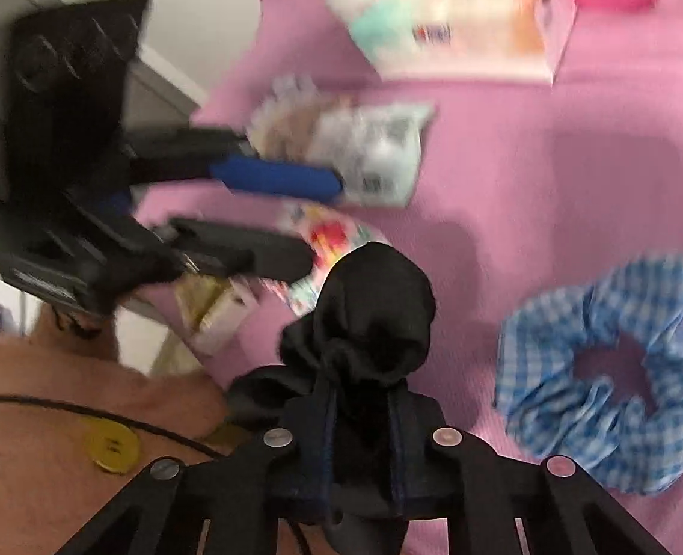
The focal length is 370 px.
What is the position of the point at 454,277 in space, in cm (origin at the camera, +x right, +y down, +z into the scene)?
(4.7, 0.0, 15.0)

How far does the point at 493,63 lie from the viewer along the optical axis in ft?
0.543

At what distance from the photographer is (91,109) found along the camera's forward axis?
0.126 m

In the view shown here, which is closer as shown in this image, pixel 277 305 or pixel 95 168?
pixel 95 168

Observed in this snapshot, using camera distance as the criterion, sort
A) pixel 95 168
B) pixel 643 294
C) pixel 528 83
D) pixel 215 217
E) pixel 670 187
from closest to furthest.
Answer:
pixel 643 294, pixel 670 187, pixel 95 168, pixel 528 83, pixel 215 217

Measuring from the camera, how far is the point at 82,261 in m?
0.081

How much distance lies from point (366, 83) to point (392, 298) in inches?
8.41

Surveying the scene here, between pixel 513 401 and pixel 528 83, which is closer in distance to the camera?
pixel 513 401

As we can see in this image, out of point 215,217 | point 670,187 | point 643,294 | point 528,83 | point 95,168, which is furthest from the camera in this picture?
point 215,217

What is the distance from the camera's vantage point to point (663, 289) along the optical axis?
0.233 ft

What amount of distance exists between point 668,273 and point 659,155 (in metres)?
0.077

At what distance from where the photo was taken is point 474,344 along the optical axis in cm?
13.2

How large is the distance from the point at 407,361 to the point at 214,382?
167 millimetres

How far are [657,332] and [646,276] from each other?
16mm

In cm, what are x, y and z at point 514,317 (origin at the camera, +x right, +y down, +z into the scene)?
(5.9, 1.4, 11.7)

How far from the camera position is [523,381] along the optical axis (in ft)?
0.335

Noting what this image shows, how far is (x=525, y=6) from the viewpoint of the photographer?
12.3 centimetres

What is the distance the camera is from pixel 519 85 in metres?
0.167

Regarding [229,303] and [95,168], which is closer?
[95,168]

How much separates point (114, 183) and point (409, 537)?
7.12 inches

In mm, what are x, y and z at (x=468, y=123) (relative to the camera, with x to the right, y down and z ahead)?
(68, -84, 181)

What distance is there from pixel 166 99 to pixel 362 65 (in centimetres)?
135.9

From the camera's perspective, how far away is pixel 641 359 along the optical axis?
0.090m
